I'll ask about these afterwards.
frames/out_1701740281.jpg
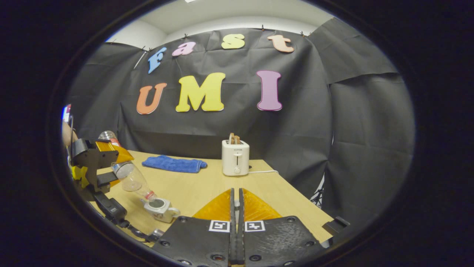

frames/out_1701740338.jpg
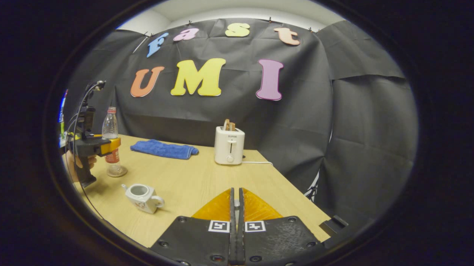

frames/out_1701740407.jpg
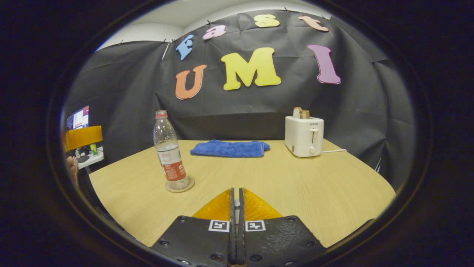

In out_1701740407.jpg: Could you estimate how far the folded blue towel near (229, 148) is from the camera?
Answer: 56.4 centimetres
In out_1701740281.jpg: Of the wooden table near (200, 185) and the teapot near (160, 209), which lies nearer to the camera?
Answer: the teapot
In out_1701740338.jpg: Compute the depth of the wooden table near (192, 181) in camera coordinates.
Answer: 34.3 centimetres
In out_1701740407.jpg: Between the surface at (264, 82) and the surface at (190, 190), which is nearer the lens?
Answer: the surface at (190, 190)
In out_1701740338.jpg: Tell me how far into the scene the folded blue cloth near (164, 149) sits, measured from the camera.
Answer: 55.0 centimetres
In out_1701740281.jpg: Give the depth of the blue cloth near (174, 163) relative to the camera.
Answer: 60.3 centimetres
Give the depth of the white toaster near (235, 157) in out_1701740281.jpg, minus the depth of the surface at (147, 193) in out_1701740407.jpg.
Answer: 29.3 centimetres
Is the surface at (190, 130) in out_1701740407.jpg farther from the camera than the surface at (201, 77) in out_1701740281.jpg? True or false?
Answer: true
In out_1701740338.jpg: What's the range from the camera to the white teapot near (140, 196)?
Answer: 14.3 centimetres
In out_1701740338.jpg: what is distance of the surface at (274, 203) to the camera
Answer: 25.9 centimetres
